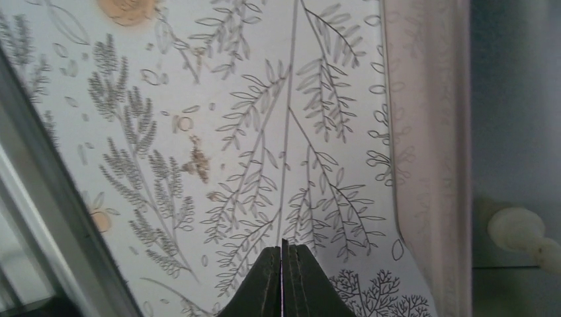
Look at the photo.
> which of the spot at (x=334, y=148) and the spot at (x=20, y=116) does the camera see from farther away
It's the spot at (x=20, y=116).
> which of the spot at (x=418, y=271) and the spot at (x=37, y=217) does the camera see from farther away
It's the spot at (x=37, y=217).
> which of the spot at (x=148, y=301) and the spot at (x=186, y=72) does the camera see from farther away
It's the spot at (x=148, y=301).
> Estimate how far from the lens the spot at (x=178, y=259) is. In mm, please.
Somewhere near 133 millimeters.
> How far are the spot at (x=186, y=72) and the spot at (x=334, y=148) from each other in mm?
Roughly 66 millimeters in a straight line.
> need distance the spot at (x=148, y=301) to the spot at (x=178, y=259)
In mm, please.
About 32 millimeters, straight-line.
